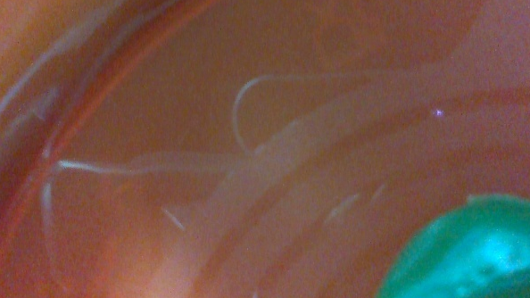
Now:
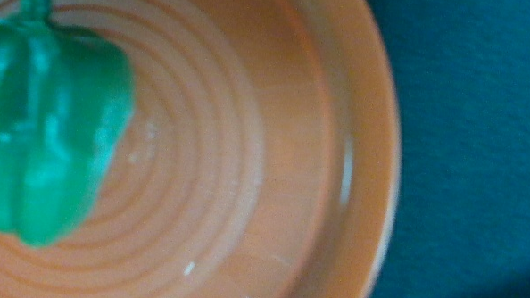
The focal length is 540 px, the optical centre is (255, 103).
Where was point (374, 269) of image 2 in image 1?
out of view
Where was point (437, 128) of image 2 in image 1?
out of view
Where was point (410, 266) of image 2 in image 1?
out of view
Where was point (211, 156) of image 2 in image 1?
out of view
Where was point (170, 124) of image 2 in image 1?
out of view
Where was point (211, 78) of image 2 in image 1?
out of view
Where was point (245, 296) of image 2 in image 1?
out of view
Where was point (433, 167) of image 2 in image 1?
out of view
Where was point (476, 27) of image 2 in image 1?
out of view
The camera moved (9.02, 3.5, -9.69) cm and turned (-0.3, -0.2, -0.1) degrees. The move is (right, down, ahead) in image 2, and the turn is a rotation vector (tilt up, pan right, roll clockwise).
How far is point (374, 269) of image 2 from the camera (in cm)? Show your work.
In image 1: out of view, so can't triangulate
Depth ≈ 14.5 cm
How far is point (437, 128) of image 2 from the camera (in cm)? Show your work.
In image 1: out of view, so can't triangulate
Depth ≈ 16.4 cm
